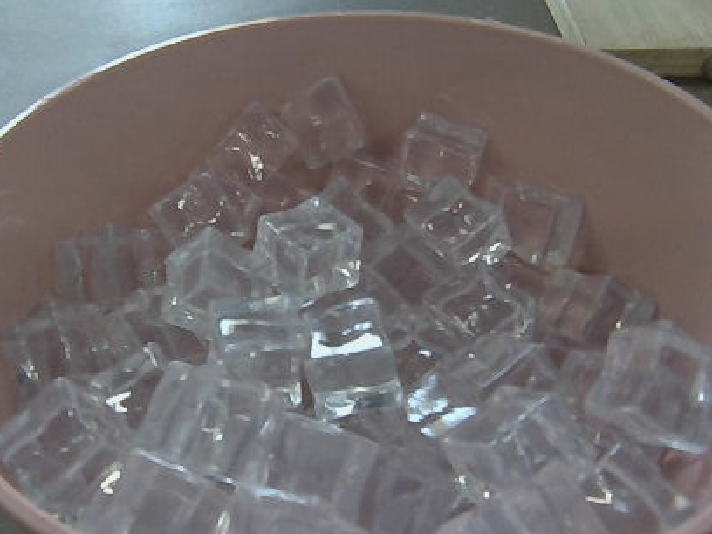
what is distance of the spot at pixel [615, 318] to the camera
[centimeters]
22.6 centimeters
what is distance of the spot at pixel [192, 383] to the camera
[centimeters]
18.7 centimeters
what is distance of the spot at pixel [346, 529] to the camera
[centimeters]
17.0 centimeters
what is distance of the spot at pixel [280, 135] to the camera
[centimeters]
26.5 centimeters
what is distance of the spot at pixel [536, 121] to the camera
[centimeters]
25.9 centimeters
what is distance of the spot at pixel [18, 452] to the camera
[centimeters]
16.3 centimeters
